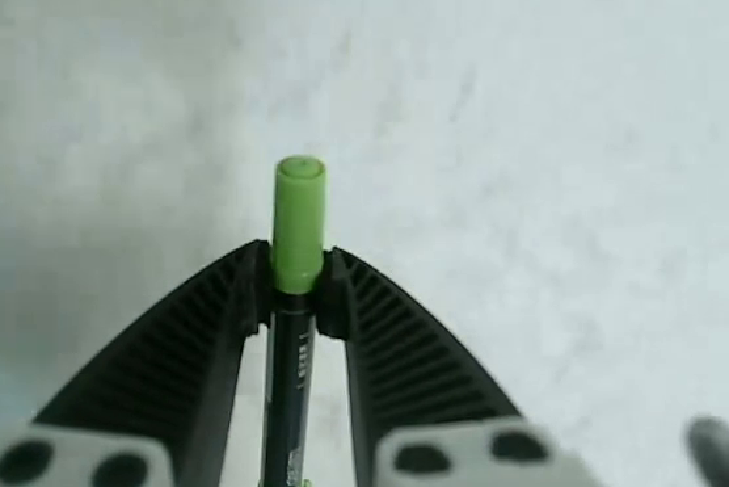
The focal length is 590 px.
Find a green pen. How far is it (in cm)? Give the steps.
Location: (296, 206)
Edges: (271, 327), (314, 329)
Span in pixels = sqrt((314 - 271)^2 + (329 - 327)^2) = 43 px
Actual span: about 1.0 cm
Depth = focal length * actual span / span in pixels = 590 * 1.0 / 43 = 13.7 cm
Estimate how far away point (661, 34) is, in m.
0.192
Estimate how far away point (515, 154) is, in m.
0.206
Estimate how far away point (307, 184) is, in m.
0.130
